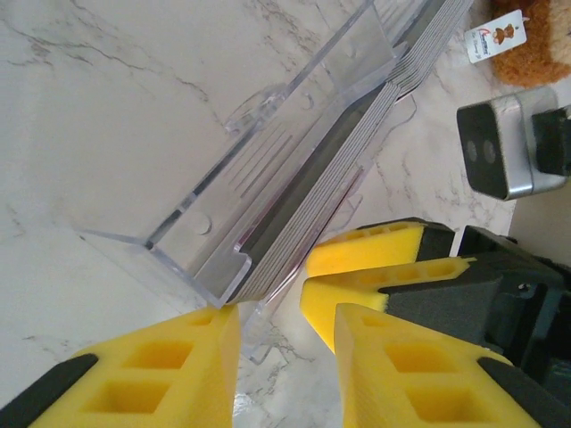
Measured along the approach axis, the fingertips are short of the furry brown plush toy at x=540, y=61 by 12.7 inches.
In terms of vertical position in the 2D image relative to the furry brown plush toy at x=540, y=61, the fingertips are further down.
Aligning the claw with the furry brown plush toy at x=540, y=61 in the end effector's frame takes 10.1 inches right and 1.3 inches up.
